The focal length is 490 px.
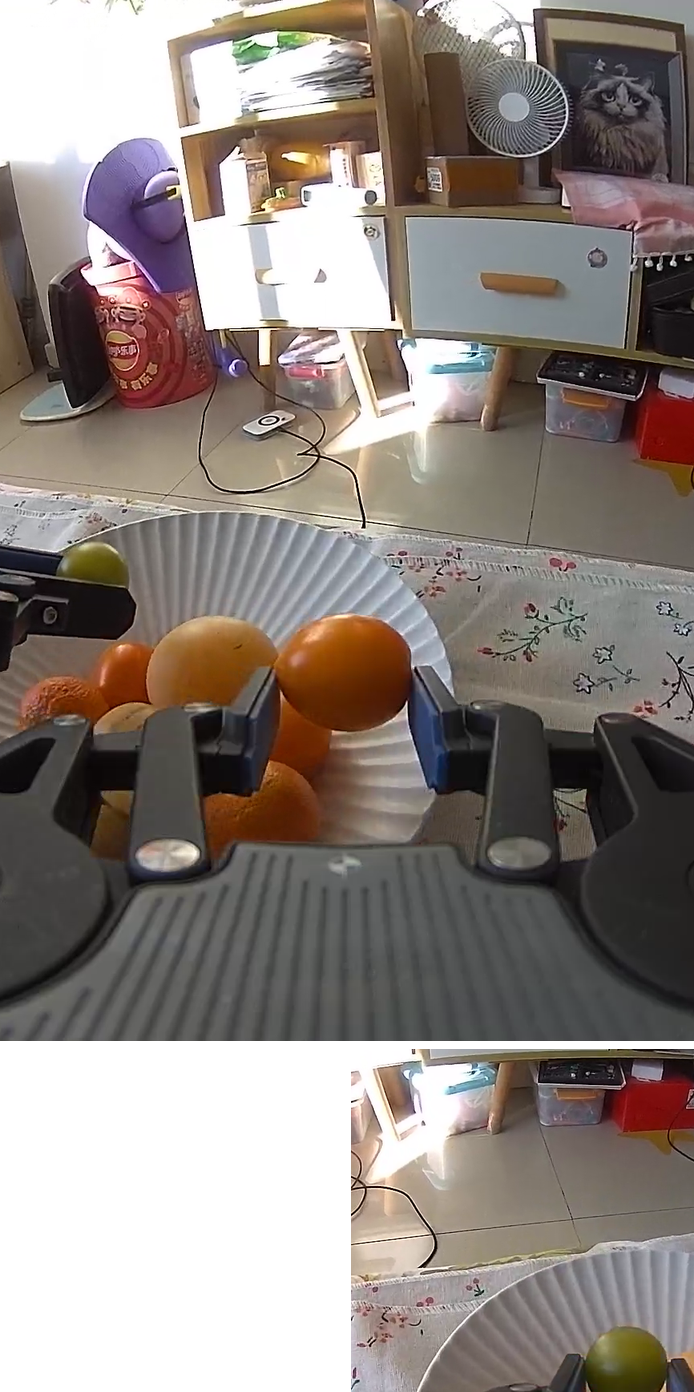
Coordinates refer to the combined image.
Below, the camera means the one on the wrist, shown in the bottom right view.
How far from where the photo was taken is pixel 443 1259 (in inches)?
30.61

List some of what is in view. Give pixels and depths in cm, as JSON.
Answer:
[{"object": "tiled floor", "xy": [640, 1181], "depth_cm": 93.6}, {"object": "green fruit", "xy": [627, 1376], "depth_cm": 13.7}, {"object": "white ridged plate", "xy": [640, 1286], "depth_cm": 23.2}]

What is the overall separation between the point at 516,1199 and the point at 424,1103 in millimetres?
341

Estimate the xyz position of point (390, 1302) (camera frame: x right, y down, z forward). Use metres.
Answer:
(-0.075, 0.044, 0.265)

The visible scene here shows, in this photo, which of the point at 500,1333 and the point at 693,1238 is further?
the point at 693,1238

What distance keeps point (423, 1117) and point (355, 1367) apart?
0.934 m

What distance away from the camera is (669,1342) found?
0.220 m

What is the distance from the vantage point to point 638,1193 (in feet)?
2.972

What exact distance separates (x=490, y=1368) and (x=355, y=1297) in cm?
11.2

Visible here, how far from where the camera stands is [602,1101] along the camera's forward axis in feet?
3.528

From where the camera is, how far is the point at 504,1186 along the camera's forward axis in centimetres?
92.9

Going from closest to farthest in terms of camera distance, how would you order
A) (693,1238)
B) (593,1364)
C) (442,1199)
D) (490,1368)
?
(593,1364) < (490,1368) < (693,1238) < (442,1199)

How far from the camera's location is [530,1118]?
112.9cm

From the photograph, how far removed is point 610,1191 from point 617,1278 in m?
0.695

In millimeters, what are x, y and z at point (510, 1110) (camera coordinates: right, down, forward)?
(-33, -261, 1146)

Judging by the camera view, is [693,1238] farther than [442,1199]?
No

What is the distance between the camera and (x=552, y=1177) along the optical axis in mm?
953

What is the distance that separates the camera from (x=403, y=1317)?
0.254 metres
